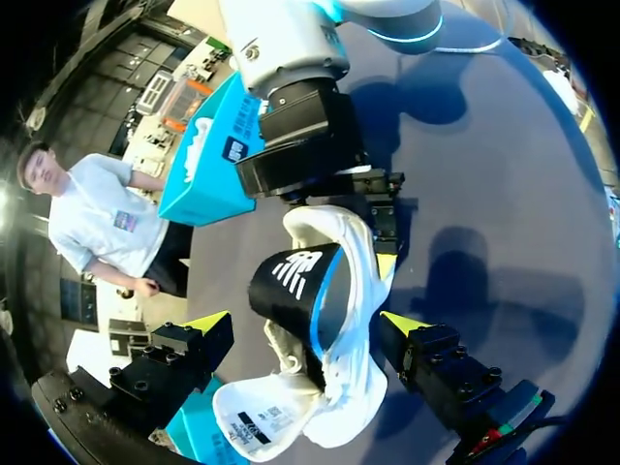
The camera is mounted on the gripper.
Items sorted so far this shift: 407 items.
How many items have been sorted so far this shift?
So far, 407 items have been sorted this shift.
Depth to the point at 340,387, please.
12.3 cm
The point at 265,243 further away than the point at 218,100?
no
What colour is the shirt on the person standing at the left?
The person's shirt is white.
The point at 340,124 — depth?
13.3 cm
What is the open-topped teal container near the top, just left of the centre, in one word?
Bin
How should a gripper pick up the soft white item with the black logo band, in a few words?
Pinch it gently, without crushing
